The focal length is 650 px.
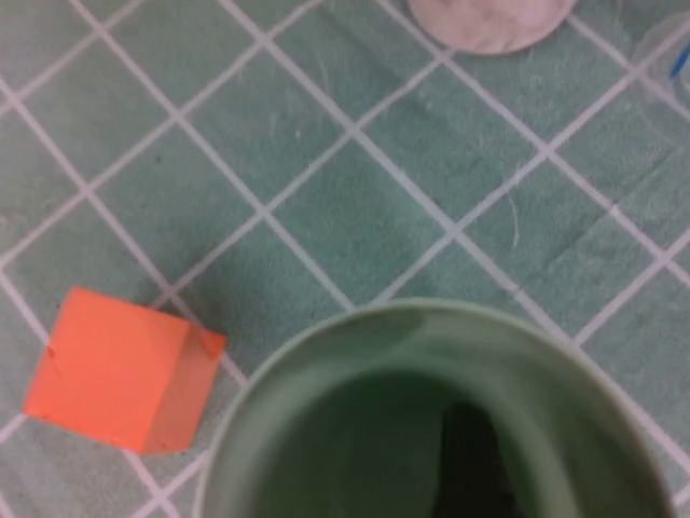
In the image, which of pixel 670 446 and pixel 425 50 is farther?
pixel 425 50

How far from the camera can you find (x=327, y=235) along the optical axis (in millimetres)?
221

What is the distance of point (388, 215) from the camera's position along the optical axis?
0.725 feet

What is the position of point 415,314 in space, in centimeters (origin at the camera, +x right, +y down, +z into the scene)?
(1.6, 0.9, 12.9)

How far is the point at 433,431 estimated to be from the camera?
181 millimetres

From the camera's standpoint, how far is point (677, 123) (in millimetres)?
221

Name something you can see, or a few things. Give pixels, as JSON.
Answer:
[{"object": "green cup", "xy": [356, 433]}]

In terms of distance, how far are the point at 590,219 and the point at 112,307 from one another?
15.1cm

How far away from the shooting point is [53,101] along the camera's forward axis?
242 millimetres

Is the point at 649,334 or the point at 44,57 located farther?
the point at 44,57

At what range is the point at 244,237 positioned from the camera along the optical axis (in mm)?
223

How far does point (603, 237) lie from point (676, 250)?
0.023m

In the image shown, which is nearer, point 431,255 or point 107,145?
point 431,255

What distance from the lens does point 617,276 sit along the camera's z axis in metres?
0.209

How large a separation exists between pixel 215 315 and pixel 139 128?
75 millimetres

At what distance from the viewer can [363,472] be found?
18.0 cm

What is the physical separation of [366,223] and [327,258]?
0.018 meters

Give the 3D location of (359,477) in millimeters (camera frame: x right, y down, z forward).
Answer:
(6, 58, 180)
